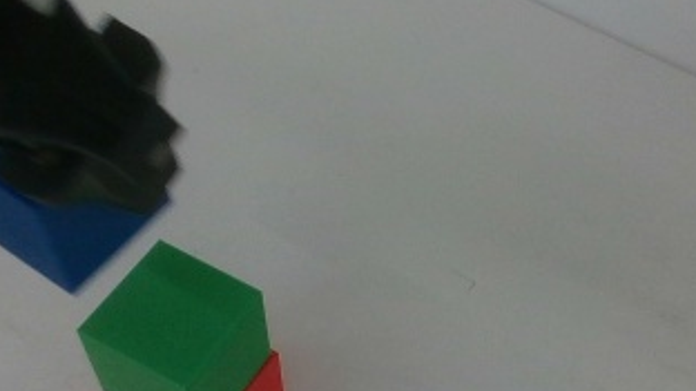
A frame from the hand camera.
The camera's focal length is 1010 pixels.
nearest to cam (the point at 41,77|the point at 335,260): point at 41,77
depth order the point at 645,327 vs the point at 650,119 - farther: point at 650,119
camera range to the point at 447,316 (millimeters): 507
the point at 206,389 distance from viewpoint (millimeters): 389
